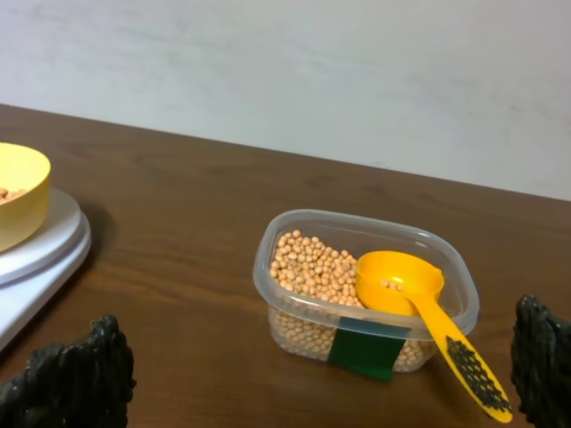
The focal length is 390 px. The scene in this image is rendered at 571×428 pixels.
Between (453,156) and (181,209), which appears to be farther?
(453,156)

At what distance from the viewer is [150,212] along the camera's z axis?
43.0 cm

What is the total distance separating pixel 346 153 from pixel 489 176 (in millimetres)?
232

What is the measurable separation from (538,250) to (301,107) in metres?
0.38

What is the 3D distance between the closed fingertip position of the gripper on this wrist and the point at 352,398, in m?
0.20

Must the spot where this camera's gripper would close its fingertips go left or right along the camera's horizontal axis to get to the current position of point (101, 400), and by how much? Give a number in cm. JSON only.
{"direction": "left", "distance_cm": 4.7}

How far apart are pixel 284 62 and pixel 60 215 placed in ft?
1.17

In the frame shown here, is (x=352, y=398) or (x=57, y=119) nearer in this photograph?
(x=352, y=398)

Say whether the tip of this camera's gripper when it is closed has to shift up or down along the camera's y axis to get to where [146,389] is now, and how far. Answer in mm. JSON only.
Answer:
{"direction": "down", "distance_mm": 81}

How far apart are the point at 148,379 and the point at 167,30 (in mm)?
469

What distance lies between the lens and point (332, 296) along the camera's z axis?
0.28 m

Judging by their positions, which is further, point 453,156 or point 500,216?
point 453,156

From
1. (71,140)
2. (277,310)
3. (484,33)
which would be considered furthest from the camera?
(71,140)

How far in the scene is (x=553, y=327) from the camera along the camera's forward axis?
0.245 ft

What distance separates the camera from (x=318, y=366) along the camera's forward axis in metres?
0.29

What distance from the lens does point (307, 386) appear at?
0.27 m

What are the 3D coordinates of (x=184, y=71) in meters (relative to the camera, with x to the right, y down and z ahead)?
(-0.146, -0.208, 0.572)

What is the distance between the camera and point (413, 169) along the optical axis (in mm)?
606

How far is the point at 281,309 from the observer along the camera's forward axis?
246mm

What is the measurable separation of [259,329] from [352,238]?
108 mm

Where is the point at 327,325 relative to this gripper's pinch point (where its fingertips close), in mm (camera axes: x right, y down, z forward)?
(21, 36, 148)

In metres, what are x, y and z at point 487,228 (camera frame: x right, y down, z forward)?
(0.267, 0.020, 0.492)

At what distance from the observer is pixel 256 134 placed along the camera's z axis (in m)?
0.61

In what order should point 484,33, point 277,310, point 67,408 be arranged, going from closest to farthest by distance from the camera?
point 67,408 → point 277,310 → point 484,33

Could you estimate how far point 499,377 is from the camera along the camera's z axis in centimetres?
29.4

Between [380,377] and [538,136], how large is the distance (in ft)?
1.57

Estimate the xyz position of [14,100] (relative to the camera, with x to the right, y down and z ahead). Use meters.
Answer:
(-0.421, -0.178, 0.626)
